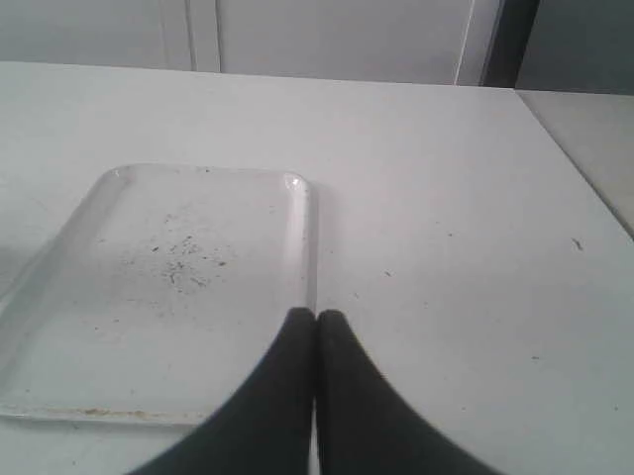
Is the tray at (x=59, y=327) nearer to the camera than the spot at pixel (x=540, y=103), or the other way round?
Answer:
The tray at (x=59, y=327)
Where along the depth axis is the spot at pixel (x=576, y=187), counting from the camera, in centimetres?
Answer:
49.1 cm
Measure the straight-line distance from the spot at pixel (x=136, y=143) to the tray at (x=59, y=327). In centimetres, please.
Answer:
25.7 cm
Which one is more in the foreground, the spot at pixel (x=259, y=23) or the spot at pixel (x=49, y=354)?
Answer:
The spot at pixel (x=49, y=354)
Is the camera more than 40 cm away from the spot at pixel (x=146, y=380)? Answer yes or no.
Answer:
No
